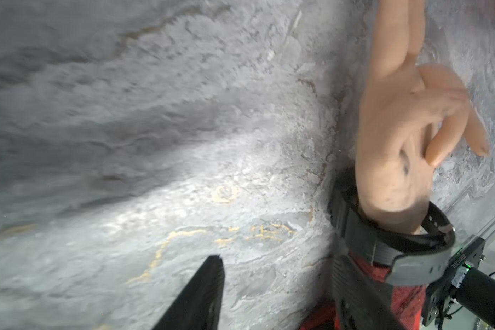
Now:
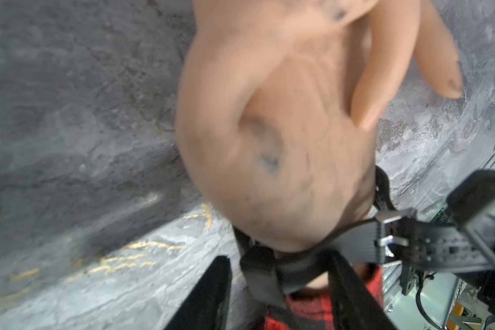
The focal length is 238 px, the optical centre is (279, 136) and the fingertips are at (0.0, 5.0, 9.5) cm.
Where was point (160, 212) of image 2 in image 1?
[290, 206]
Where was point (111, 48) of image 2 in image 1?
[294, 113]
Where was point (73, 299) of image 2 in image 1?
[244, 251]
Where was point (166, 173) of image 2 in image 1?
[299, 182]
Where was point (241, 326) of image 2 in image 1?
[311, 305]
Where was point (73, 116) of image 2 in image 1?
[273, 146]
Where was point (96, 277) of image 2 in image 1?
[256, 240]
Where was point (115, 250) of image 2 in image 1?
[267, 225]
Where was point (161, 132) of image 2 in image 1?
[302, 158]
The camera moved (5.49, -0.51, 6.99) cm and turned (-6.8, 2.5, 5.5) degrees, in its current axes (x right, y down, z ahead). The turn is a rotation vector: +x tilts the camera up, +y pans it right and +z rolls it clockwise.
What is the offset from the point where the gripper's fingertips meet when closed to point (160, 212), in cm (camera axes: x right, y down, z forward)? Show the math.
Same point in image 1: (290, 206)
Lens distortion: small
Without the rotation = (290, 206) rotated by (6.8, -2.5, -5.5) degrees = (285, 175)
Disparity in x = 285 - 160 = 125 px
Pixels from centre = 285 - 279 = 6 px
Depth = (focal length * move right - pixels from centre * move ahead) / disparity = (238 * 5.49 - 6 * 6.99) / 125 = (1306.62 - 41.94) / 125 = 1264.68 / 125 = 10.1 cm
Right of the camera ≈ -5.0 cm
Down from the camera ≈ 3.1 cm
From the fingertips = (right, down, depth) - fingertips = (-5.0, 3.1, 10.1) - (0.0, 5.0, 9.5) = (-5.0, -1.9, 0.6) cm
If I closed now, would that point be between the fingertips? no
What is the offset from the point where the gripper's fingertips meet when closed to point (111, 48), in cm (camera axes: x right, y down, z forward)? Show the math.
Same point in image 1: (294, 113)
Lens distortion: small
Without the rotation = (294, 113) rotated by (6.8, -2.5, -5.5) degrees = (280, 83)
Disparity in x = 280 - 111 = 169 px
Pixels from centre = 280 - 279 = 1 px
Depth = (focal length * move right - pixels from centre * move ahead) / disparity = (238 * 5.49 - 1 * 6.99) / 169 = (1306.62 - 6.99) / 169 = 1299.63 / 169 = 7.7 cm
Right of the camera ≈ -5.4 cm
Down from the camera ≈ -2.6 cm
From the fingertips = (right, down, depth) - fingertips = (-5.4, -2.6, 7.7) - (0.0, 5.0, 9.5) = (-5.4, -7.6, -1.8) cm
If I closed now, would that point be between the fingertips? no
